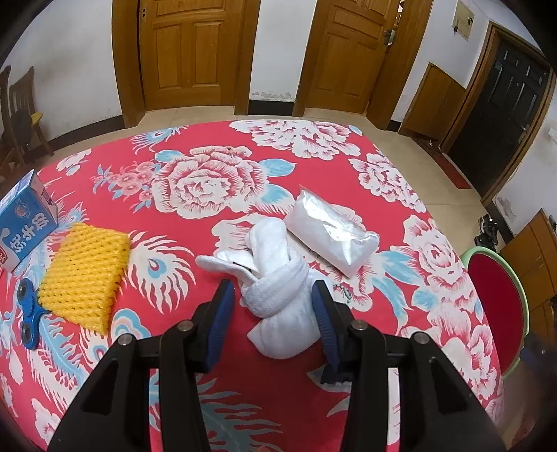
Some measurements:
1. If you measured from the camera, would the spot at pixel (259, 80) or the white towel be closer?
The white towel
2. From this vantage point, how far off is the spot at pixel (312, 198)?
0.153 meters
